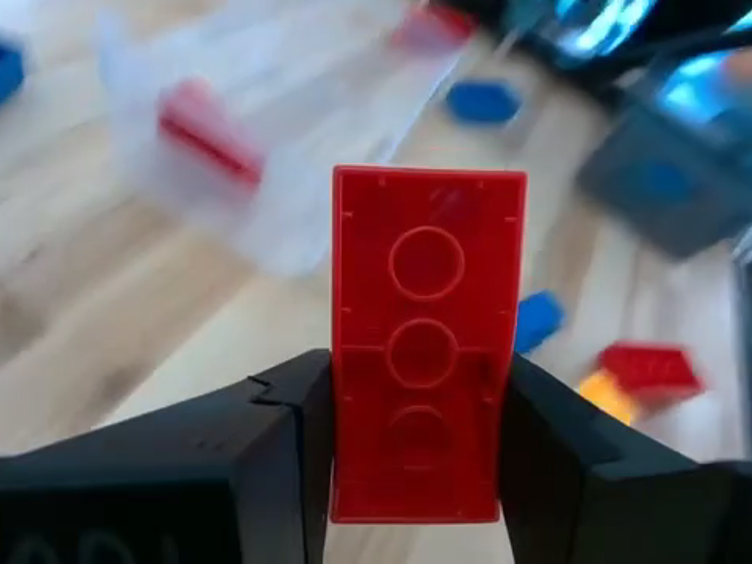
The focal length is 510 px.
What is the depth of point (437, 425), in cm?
9.4
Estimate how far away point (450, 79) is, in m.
0.488
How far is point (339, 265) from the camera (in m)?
0.090
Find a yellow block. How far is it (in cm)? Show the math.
Location: (599, 384)
Edges: (588, 378), (632, 421)
Size in pixels = √((632 - 588)² + (421 - 378)²) = 62 px
Actual size ≈ 3.4 cm
Depth = focal length · actual size / size in pixels = 510 · 3.4 / 62 = 28.0 cm
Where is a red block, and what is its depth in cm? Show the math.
Location: (425, 221)
Edges: (424, 522), (430, 169)
Size in pixels = √((430 - 424)² + (522 - 169)²) = 353 px
Actual size ≈ 6.6 cm
Depth = focal length · actual size / size in pixels = 510 · 6.6 / 353 = 9.5 cm
